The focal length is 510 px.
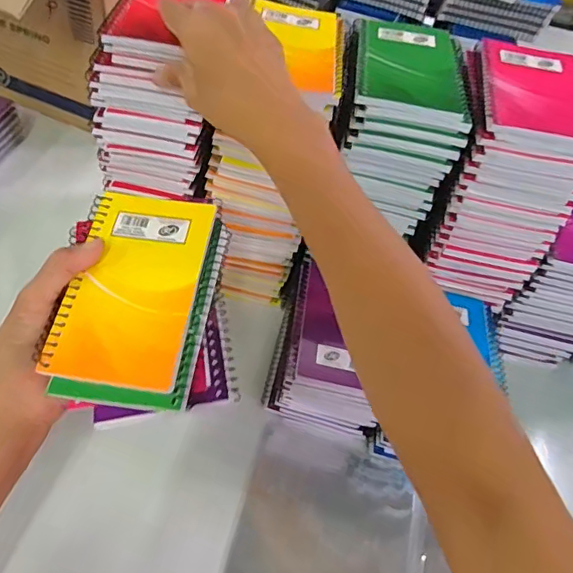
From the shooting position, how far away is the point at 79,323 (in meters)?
0.298

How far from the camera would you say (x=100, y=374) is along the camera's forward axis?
282 mm

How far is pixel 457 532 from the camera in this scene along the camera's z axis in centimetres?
25.8

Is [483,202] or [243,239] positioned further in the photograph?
[243,239]

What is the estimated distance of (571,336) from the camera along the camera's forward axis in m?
0.552

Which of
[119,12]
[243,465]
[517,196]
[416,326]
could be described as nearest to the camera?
[416,326]

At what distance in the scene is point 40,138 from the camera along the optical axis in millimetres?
682

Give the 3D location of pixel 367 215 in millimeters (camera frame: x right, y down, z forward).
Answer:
(46, -42, 297)

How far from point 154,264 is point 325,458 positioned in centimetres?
28.5

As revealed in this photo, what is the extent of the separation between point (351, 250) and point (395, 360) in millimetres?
66

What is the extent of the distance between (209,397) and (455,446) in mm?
133

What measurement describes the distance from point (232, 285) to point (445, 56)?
0.304 metres

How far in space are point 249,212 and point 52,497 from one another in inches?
11.96

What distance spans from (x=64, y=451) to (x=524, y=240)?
44.0cm

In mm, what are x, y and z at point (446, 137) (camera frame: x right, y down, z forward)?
(123, -117, 397)

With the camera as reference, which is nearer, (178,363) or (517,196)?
(178,363)

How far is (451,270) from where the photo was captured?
0.488 metres

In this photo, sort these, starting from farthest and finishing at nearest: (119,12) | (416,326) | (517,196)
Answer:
1. (517,196)
2. (119,12)
3. (416,326)

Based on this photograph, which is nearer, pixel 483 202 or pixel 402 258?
pixel 402 258

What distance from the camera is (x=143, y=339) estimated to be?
29.3cm

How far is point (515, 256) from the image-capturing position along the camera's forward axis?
464 mm

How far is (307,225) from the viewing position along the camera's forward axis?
30.1 centimetres

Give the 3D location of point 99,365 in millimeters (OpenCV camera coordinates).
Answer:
(-107, 44, 285)
